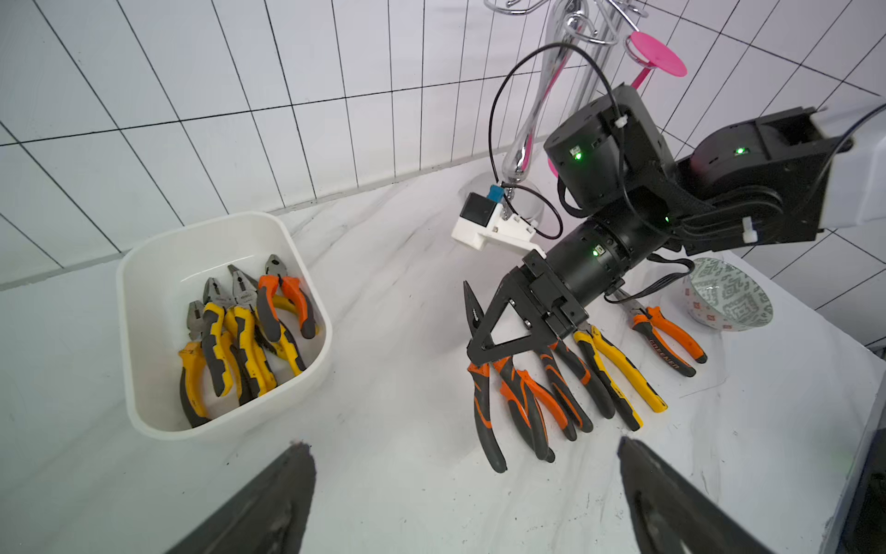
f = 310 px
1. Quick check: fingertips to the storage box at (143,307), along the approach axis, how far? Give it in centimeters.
Still 22.6 cm.
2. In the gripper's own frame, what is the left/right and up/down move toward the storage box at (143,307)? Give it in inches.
The sideways and vertical offset from the gripper's axis to the storage box at (143,307) is 13.4 in left and 3.6 in down.
